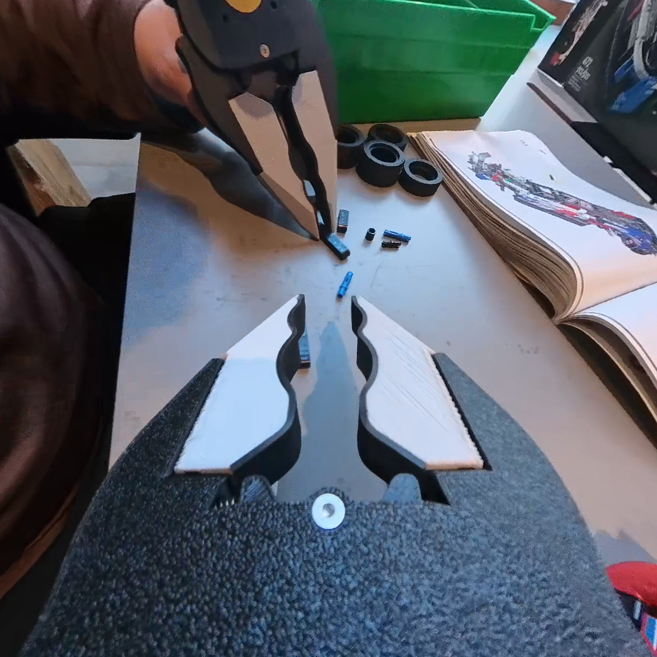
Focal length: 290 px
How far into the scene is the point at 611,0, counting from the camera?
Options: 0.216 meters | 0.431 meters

0.431 meters

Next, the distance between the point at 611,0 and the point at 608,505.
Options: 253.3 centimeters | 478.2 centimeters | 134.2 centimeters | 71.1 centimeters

71.1 centimeters

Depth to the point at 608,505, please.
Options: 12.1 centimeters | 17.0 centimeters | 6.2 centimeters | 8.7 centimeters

17.0 centimeters

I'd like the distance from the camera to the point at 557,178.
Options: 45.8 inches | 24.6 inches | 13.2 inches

13.2 inches

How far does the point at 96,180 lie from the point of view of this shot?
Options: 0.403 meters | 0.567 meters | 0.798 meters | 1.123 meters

1.123 meters

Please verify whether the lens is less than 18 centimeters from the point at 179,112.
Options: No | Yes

No

